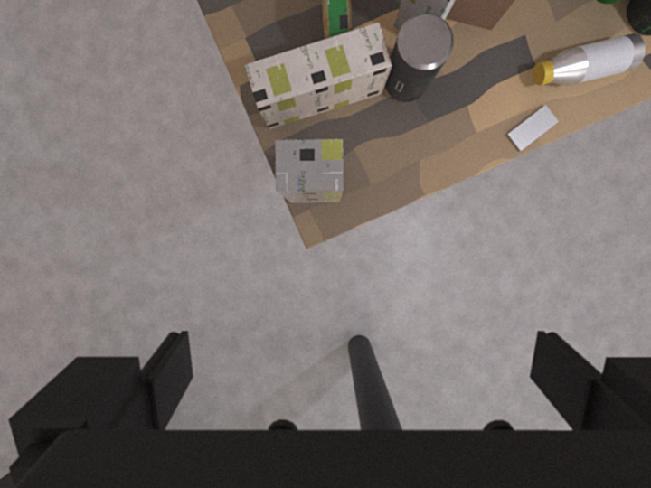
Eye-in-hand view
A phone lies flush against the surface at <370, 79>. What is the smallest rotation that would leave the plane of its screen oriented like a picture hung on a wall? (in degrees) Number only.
0

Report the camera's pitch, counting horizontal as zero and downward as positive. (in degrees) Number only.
88

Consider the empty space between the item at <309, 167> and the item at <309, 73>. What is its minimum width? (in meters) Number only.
0.063

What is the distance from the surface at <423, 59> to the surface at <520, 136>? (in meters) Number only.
0.214

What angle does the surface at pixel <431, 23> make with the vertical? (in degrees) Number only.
90

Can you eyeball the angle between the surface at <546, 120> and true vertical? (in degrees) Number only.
90

